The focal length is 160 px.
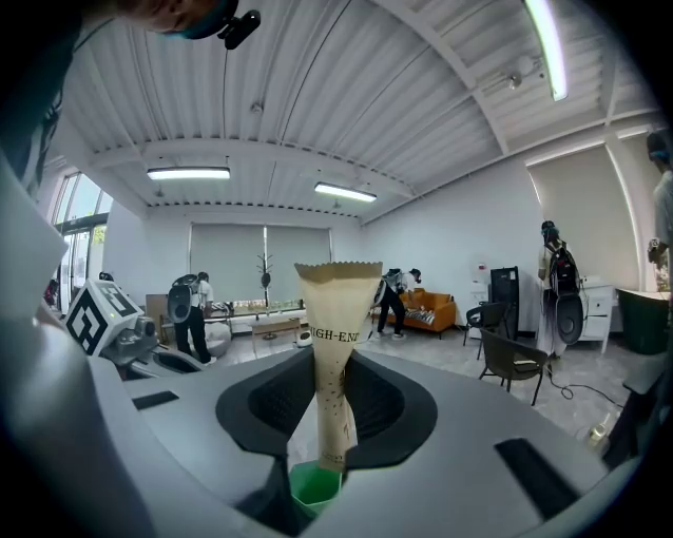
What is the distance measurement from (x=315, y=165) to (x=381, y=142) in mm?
944

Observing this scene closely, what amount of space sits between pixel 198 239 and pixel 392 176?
415.3 centimetres

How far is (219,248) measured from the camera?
3014mm

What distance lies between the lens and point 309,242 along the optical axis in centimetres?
396.0

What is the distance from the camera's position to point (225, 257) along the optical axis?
3.060 metres

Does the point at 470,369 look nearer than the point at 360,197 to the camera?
Yes

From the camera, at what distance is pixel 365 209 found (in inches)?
157.06

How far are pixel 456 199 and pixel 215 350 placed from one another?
180.56 inches

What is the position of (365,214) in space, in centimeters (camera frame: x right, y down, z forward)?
(80.7, -151.3, 427.6)

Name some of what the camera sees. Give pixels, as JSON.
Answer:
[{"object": "wrapped toothbrush", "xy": [333, 358]}]

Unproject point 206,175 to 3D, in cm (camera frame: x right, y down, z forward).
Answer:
(-171.4, -124.0, 157.6)

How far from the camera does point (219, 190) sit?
2.438 m

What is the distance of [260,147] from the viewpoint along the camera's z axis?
1612 mm

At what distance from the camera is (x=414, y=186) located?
2.853 meters

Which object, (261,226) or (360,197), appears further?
(261,226)

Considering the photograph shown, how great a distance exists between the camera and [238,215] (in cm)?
316.1

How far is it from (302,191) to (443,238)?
9.311 ft
